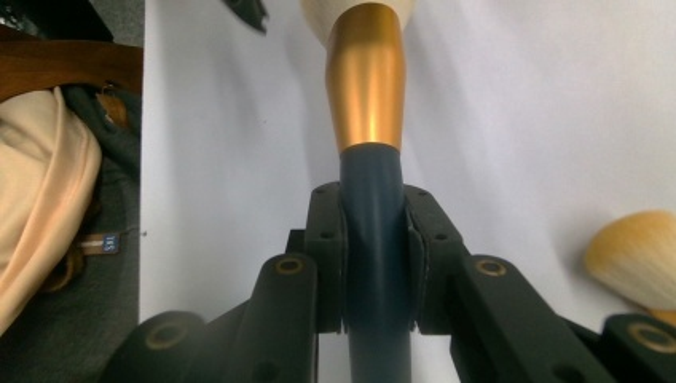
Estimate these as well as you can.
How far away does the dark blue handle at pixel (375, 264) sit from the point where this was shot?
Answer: Around 2.9 inches.
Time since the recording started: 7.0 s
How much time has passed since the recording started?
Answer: 7.0 seconds
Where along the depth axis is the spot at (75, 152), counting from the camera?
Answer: Around 9.0 inches.
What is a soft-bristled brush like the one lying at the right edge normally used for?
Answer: Applying makeup
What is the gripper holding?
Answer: It is holding a brush by its dark blue handle.
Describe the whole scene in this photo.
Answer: A dark gripper is seen from above a white surface, with a blue and gold brush between its jaws. Another brush with pale bristles lies at the right edge. On the left, beyond the edge of the white surface, there are dark green, brown and cream fabric items.
